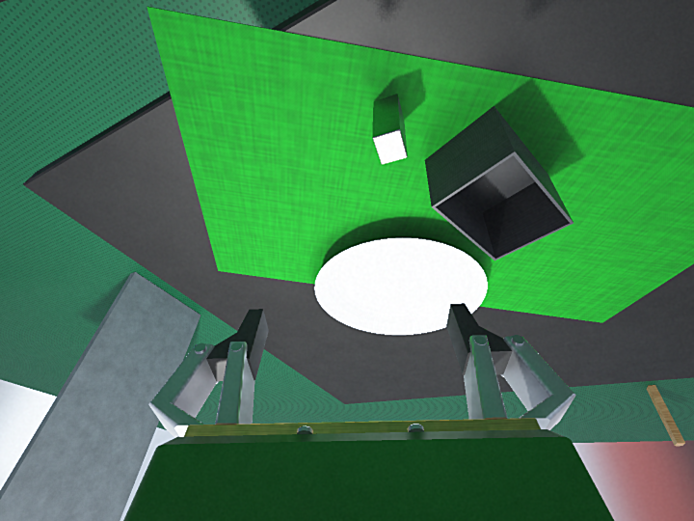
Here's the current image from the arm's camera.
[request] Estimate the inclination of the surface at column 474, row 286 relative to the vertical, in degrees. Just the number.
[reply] 52
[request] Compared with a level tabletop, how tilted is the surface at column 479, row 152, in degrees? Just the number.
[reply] 90
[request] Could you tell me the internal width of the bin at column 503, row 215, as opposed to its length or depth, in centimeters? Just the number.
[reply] 7.0
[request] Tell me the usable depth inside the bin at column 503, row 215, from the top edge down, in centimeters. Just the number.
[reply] 6.8
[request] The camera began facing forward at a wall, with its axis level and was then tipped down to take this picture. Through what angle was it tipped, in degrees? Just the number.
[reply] 39
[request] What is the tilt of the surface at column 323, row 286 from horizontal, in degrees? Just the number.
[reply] 39
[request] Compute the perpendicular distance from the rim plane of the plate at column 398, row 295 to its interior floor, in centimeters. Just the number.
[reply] 2.6
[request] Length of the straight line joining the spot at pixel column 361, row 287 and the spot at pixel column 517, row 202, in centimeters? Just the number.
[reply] 24.5
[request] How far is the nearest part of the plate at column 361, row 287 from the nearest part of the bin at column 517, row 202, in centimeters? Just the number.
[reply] 3.8
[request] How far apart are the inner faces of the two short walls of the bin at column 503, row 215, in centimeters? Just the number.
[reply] 9.7
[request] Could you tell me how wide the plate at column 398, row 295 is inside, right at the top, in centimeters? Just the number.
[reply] 23.4
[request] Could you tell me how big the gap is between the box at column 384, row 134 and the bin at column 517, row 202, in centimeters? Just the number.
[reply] 4.6
